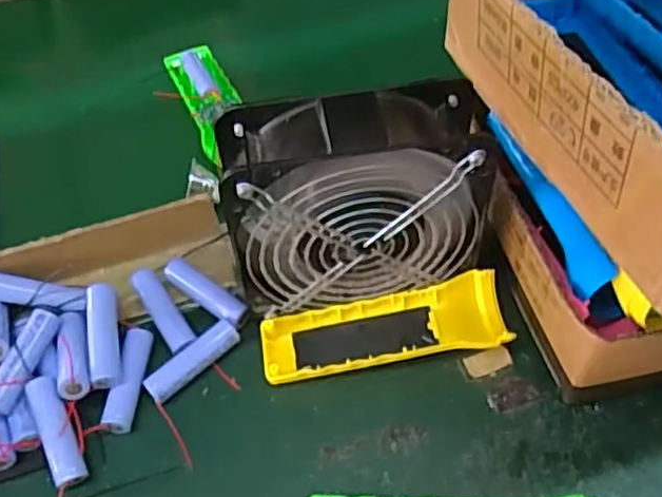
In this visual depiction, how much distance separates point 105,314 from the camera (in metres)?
0.434

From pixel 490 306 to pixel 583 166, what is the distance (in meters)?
0.178

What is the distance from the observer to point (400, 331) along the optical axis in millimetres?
441

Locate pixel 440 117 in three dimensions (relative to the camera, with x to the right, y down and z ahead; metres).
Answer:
(0.062, -0.074, 0.385)

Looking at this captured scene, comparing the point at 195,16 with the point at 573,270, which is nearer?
the point at 573,270

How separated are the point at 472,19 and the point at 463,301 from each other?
0.589ft

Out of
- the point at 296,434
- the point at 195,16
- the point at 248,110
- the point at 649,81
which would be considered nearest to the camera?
the point at 649,81

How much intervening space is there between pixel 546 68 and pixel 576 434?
22.7cm

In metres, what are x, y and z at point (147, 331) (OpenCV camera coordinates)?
(-0.121, 0.055, 0.447)

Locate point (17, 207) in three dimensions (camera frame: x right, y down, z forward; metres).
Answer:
(-0.269, -0.035, 0.583)

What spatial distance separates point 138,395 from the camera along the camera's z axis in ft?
1.382

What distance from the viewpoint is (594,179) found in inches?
10.94

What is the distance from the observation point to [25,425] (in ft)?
1.331

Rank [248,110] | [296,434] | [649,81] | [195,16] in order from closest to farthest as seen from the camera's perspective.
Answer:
[649,81] → [248,110] → [296,434] → [195,16]

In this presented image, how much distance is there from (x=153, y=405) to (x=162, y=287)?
0.264ft

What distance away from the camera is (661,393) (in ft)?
1.345

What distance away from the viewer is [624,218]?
0.267 m

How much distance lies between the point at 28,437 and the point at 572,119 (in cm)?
34.7

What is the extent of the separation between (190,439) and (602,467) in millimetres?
244

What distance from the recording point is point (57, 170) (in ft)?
1.987

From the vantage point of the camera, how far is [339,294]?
1.425 ft

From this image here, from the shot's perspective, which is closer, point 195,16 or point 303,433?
point 303,433

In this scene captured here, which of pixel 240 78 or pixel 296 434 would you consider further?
pixel 240 78
